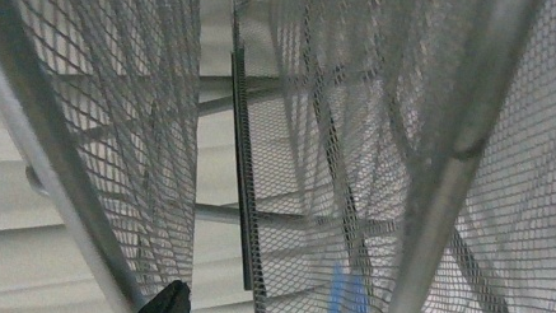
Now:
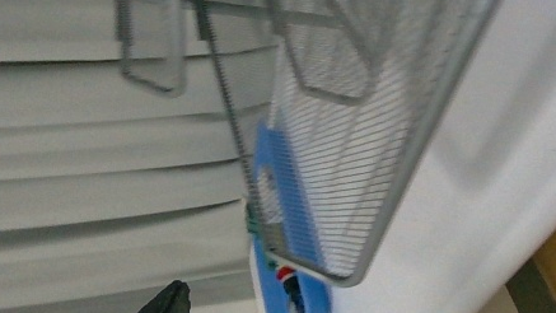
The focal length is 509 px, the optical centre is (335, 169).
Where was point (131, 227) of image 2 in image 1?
out of view
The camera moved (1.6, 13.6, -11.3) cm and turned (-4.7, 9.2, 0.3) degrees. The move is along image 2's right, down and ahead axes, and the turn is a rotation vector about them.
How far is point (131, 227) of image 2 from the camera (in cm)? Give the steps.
Match in image 1: out of view, so can't triangulate
Depth ≈ 86.9 cm
